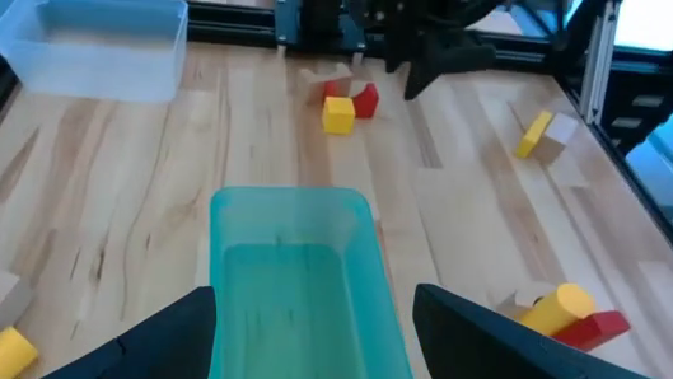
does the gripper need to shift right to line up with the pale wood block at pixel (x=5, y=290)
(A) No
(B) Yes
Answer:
(A)
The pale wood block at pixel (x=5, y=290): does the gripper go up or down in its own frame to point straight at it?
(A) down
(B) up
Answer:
(A)
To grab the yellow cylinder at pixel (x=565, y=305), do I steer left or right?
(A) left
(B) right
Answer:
(B)
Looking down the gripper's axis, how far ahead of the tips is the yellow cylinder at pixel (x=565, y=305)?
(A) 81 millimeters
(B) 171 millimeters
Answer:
(B)
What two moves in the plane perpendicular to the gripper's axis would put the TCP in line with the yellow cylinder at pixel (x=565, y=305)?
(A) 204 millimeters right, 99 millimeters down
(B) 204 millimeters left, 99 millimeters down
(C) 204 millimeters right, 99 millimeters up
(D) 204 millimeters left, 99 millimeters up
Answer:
(A)
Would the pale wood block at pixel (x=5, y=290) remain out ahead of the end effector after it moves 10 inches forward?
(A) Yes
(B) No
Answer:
(B)
